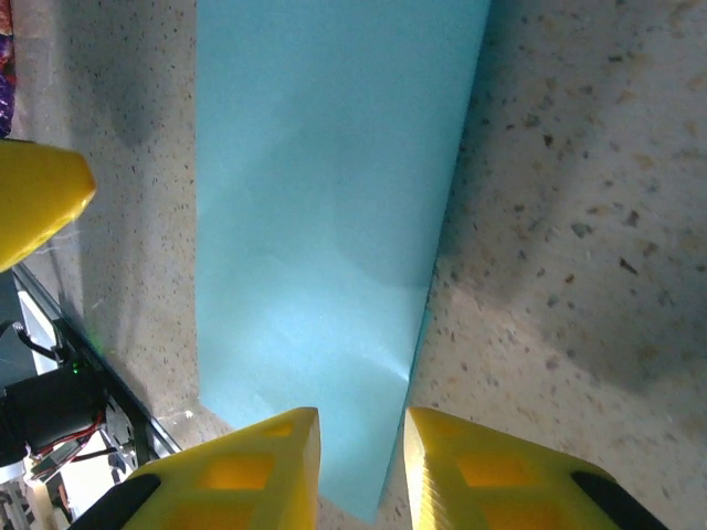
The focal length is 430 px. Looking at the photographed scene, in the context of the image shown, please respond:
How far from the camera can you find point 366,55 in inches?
4.62

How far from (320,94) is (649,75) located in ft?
0.28

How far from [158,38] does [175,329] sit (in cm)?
15.9

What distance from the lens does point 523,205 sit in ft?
0.34

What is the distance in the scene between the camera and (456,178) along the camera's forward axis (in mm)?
113

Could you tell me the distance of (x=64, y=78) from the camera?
0.29m

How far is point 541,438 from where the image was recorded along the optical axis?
11.4 cm

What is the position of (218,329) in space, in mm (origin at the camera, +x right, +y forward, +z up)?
(-62, 194, -27)

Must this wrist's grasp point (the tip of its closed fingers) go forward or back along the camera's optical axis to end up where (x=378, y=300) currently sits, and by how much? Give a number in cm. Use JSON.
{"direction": "forward", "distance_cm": 4.2}

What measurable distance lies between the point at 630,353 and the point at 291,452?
76 mm

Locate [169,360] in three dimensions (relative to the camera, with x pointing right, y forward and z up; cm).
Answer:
(-12.1, 28.1, -5.9)

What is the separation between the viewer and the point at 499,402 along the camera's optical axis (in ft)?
0.40

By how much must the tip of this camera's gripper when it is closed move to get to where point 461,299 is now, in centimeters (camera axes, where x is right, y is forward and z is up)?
(2.8, 2.8, 2.6)

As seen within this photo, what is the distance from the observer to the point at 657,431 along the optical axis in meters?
0.10

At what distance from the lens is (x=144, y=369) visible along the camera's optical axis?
320 millimetres

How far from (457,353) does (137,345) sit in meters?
0.27

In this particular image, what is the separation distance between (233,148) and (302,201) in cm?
4.4

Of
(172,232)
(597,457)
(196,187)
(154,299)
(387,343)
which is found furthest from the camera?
(154,299)

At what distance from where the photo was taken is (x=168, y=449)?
1.077 feet

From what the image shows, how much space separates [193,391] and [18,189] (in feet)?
0.49

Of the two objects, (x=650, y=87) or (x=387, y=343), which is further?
(x=387, y=343)

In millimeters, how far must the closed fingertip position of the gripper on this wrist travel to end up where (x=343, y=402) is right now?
61

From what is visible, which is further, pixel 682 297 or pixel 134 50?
pixel 134 50

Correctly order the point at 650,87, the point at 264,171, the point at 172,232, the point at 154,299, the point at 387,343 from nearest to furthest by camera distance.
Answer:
1. the point at 650,87
2. the point at 387,343
3. the point at 264,171
4. the point at 172,232
5. the point at 154,299

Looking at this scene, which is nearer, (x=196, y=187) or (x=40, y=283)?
(x=196, y=187)

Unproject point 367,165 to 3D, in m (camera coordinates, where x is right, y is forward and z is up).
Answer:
(0.004, 0.126, 0.030)

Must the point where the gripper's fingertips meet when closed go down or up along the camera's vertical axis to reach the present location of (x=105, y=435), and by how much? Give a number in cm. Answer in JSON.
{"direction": "down", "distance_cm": 12.6}
